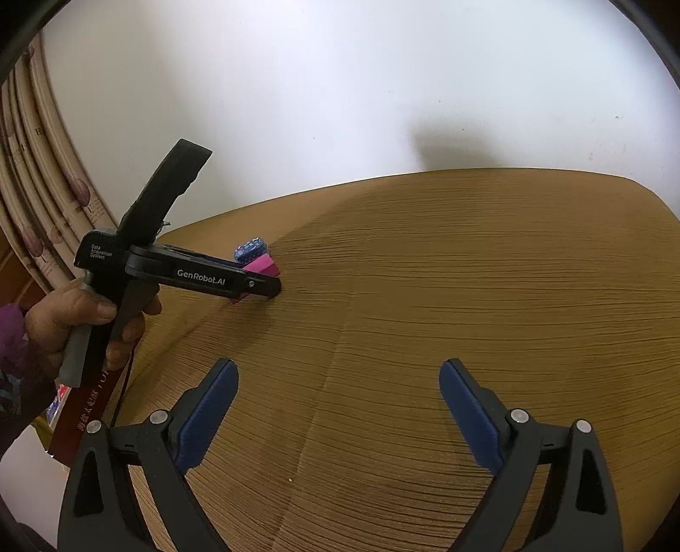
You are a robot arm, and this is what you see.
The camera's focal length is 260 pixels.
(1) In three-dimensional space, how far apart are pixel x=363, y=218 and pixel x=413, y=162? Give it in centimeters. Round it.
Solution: 16 cm
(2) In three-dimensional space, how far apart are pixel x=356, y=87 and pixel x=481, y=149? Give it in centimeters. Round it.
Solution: 22 cm
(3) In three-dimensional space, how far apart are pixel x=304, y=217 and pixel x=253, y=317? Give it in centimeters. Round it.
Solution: 19 cm
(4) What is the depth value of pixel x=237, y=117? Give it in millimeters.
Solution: 407 mm
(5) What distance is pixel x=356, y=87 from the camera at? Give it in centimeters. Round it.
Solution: 33 cm
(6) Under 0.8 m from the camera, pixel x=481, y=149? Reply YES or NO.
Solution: YES
